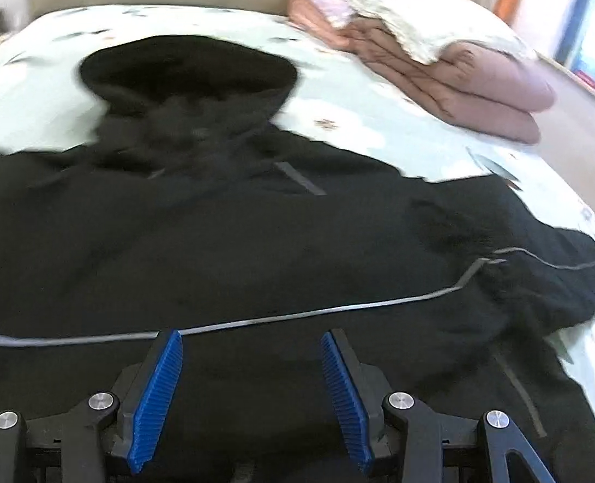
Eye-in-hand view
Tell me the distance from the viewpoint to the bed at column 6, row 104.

34.1 centimeters

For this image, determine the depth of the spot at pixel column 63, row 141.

31.6 centimeters

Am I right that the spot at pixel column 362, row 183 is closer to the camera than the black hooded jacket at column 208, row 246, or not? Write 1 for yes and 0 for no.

0

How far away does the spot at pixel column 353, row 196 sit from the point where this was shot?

30.7 centimeters

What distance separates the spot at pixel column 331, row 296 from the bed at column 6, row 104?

54.3 centimeters

